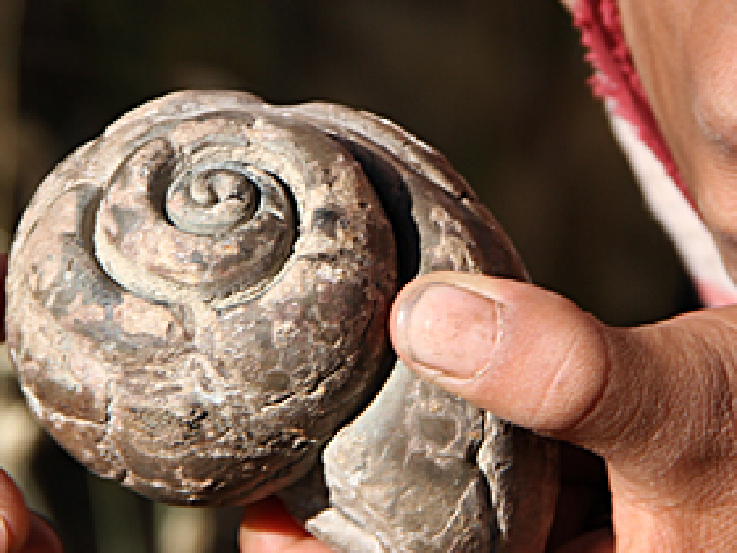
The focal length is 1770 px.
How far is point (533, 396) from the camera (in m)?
0.197
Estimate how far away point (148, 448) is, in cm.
20.9
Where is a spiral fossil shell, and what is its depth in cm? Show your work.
Location: (272, 330)
Endpoints: (61, 167), (540, 551)
Apparent span = √((540 − 61)² + (551 − 167)²) = 614 px
True span ≈ 7.3 cm
Distance from the camera = focal length × true span / apparent span = 1770 × 7.3 / 614 = 21.0 cm
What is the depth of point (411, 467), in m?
0.214
